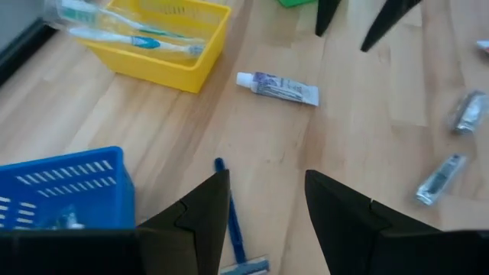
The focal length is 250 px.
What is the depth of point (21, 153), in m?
0.266
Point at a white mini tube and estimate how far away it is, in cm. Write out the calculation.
Pixel: (279, 87)
Endpoints: (236, 78), (319, 95)
Apparent size = √((319 - 236)² + (95 - 78)²) = 85 px
Actual size ≈ 10.2 cm
Depth = focal length × actual size / apparent size = 250 × 10.2 / 85 = 30.0 cm
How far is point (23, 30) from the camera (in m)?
0.341
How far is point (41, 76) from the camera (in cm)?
32.0
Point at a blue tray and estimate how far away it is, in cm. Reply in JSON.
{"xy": [66, 187], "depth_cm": 22.8}
